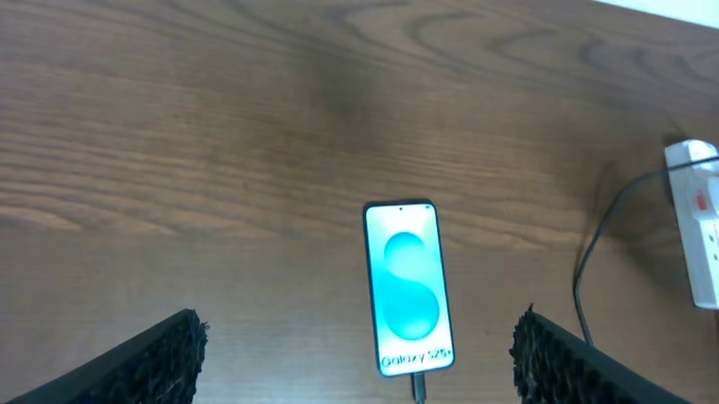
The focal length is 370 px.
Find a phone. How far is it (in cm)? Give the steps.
Position in the image: (402, 245)
Edges: (400, 201), (417, 371)
Apparent size = √((417 - 400)² + (371 - 201)²) = 171 px
Actual size ≈ 15.9 cm
Depth = focal length · actual size / apparent size = 370 · 15.9 / 171 = 34.4 cm
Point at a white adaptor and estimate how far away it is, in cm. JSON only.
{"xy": [692, 180], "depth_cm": 44.2}
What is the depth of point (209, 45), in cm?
35.7
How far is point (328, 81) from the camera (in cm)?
38.0
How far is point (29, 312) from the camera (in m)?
0.277
